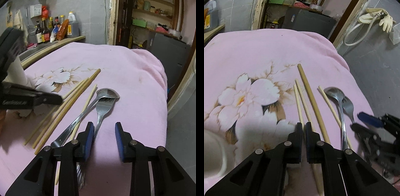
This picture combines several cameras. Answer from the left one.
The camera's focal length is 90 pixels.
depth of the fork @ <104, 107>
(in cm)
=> 14.5 cm
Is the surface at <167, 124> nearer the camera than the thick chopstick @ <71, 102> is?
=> no
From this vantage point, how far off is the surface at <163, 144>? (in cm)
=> 10.0 cm
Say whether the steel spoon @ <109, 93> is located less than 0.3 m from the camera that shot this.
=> yes
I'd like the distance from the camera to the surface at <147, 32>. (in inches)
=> 49.7 in
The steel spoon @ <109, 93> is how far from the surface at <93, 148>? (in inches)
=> 3.7 in
